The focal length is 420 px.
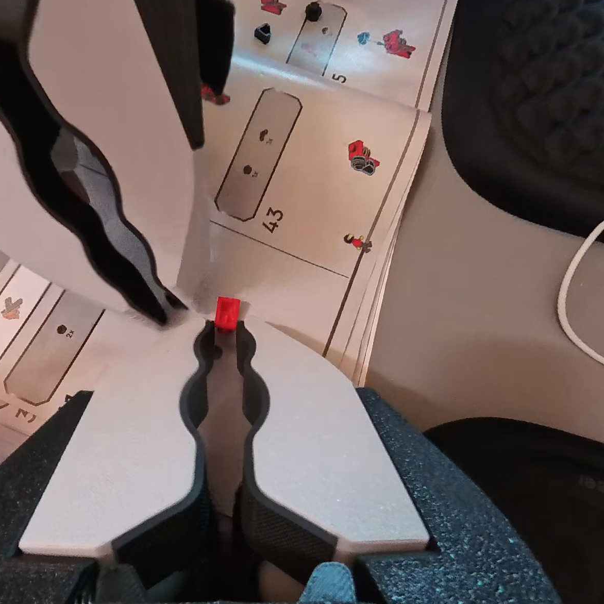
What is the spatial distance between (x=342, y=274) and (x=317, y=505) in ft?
0.363

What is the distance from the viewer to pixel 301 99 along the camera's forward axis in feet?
0.645

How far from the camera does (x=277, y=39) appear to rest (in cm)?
21.2

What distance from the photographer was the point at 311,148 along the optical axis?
0.187 m

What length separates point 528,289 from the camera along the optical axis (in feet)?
0.613

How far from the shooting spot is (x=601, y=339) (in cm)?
18.4

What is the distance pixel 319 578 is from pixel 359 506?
0.015 meters

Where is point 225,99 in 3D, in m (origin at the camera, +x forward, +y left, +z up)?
(0.189, 0.036, 0.086)

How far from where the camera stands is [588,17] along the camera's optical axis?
0.749ft

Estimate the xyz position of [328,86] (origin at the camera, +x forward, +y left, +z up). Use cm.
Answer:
(20.2, -0.8, 9.3)

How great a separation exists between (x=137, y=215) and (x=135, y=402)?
0.052 meters

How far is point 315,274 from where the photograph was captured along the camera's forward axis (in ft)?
0.544

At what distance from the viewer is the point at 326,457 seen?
7.7cm

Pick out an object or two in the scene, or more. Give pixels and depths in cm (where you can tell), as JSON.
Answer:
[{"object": "white cable", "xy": [562, 310]}, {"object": "black textured case", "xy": [587, 69], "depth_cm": 21.5}, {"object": "small red brick", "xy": [227, 313], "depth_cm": 14.5}, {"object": "open instruction booklet", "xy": [319, 187], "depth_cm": 18.2}]
